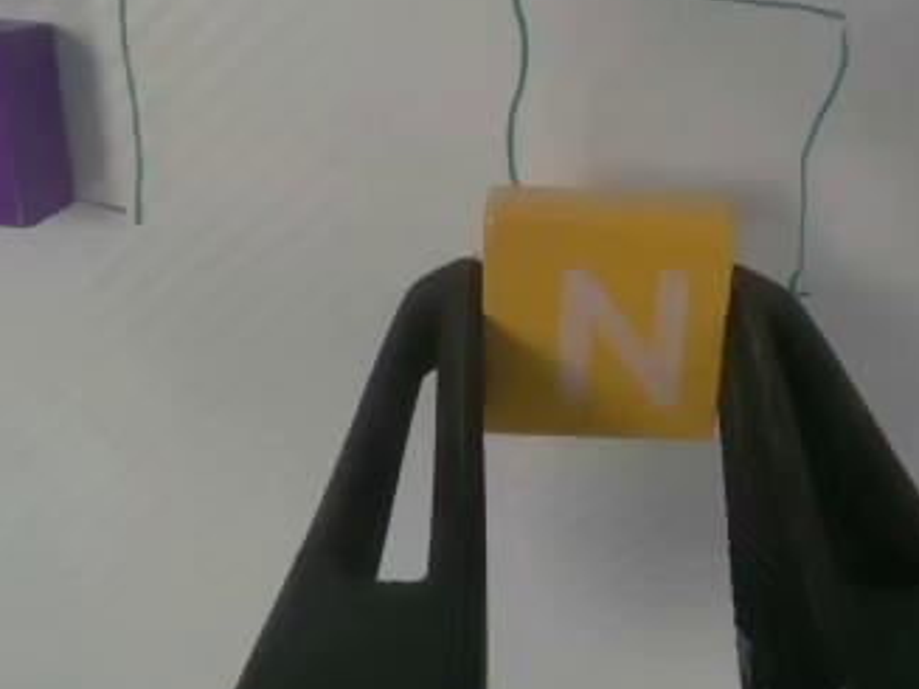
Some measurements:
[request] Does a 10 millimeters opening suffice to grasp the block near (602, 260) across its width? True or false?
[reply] False
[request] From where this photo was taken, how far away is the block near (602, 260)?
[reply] Its depth is about 11.6 centimeters.
